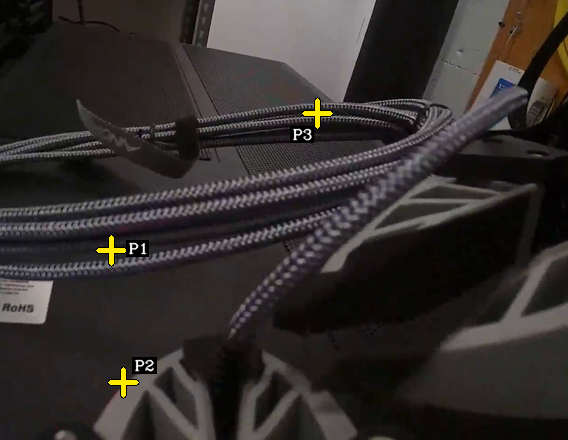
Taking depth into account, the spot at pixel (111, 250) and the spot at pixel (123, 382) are 3.9 cm apart.
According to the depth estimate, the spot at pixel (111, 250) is 11.6 cm from the camera.
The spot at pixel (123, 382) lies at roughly 12.0 cm from the camera.
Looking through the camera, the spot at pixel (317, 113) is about 20.6 cm away.
